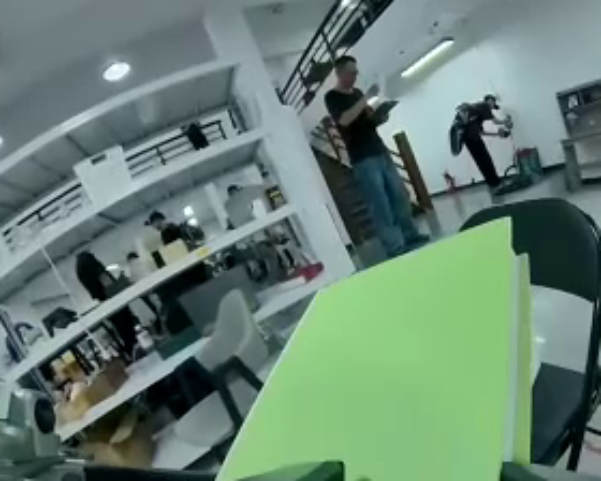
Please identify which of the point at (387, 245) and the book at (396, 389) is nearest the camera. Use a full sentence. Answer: Out of the point at (387, 245) and the book at (396, 389), closest to the camera is the book at (396, 389).
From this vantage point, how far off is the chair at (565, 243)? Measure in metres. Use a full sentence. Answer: The camera sees the chair at (565, 243) at a depth of 0.47 m.
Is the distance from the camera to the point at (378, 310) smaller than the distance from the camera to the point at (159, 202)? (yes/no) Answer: yes
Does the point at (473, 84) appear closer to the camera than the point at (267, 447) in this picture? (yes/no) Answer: no
